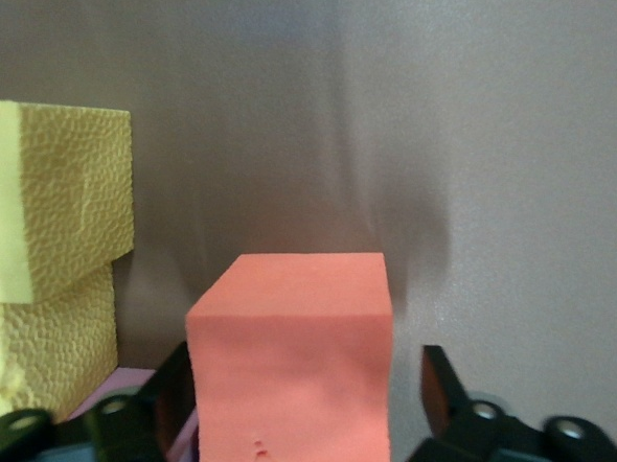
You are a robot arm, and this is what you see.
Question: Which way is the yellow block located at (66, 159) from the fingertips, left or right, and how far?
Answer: Around 77 mm to the left.

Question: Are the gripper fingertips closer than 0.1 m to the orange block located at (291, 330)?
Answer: yes

